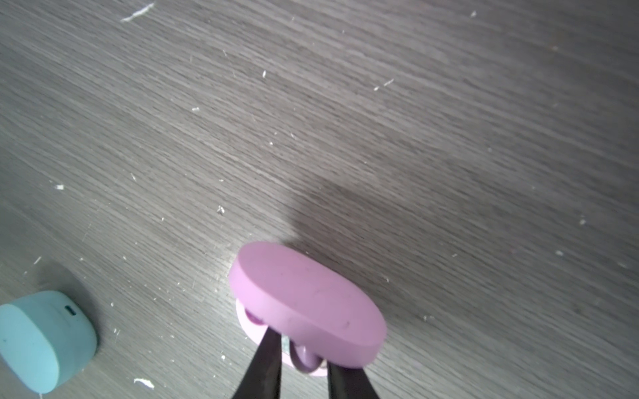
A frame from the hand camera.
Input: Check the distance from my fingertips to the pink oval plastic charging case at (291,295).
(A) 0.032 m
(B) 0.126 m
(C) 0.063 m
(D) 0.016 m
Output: (A) 0.032 m
